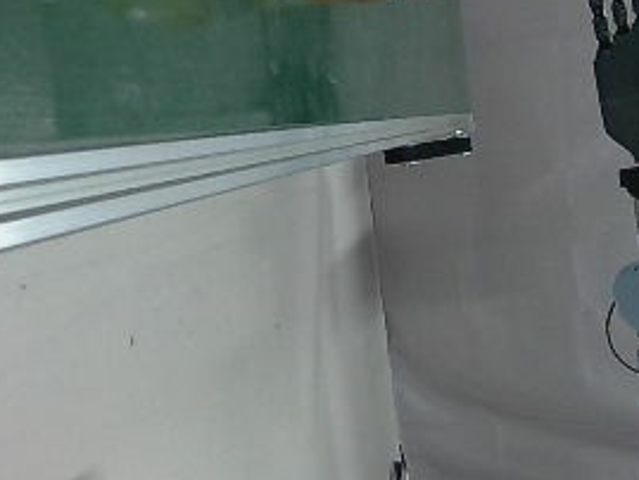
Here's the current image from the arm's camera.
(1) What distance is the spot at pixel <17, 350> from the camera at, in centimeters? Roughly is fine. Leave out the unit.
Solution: 63
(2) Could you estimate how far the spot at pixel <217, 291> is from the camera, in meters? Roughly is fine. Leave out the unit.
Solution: 0.97
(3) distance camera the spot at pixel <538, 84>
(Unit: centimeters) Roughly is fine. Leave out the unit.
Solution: 163
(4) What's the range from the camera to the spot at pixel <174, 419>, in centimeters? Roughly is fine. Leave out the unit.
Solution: 86
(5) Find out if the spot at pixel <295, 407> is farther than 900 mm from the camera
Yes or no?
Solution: Yes
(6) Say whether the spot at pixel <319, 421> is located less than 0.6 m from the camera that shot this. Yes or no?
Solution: No
